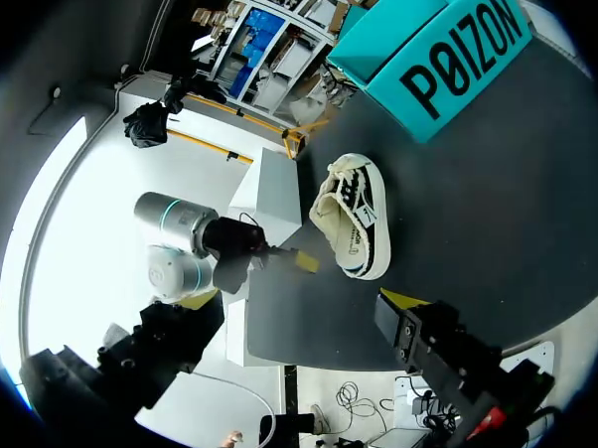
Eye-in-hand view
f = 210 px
Q1. I'm trying to figure out if the shoe seen at (354,218) or the surface at (354,53) is closer to the camera. Which?
A1. shoe seen at (354,218)

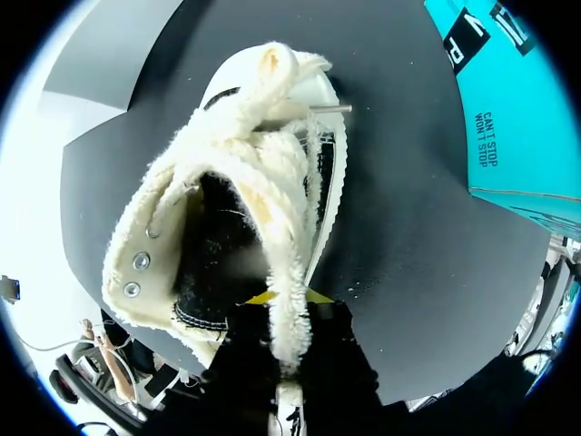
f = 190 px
Q2. I'm trying to figure out if the fleecy tongue seen at (288,263) or the surface at (152,127) is closer to the camera. Which?
A2. fleecy tongue seen at (288,263)

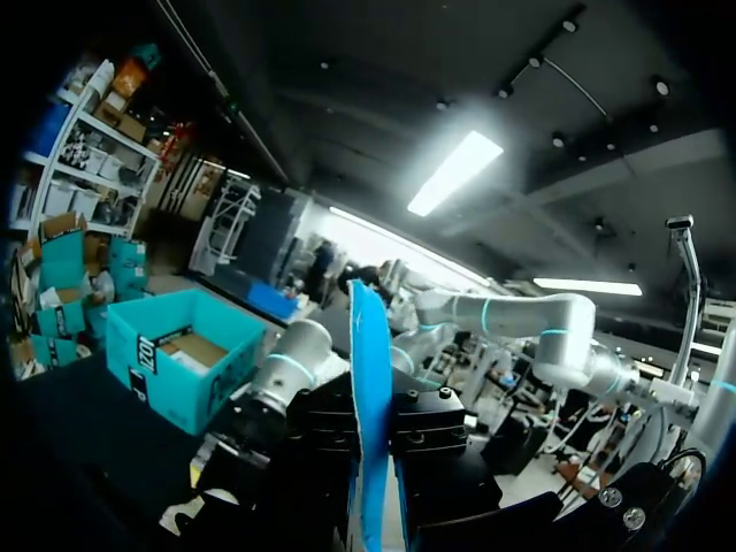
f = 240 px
Q3. I'm trying to figure out if the surface at (414,167) or the shoebox seen at (185,358) is closer to the camera. Which?
A3. shoebox seen at (185,358)

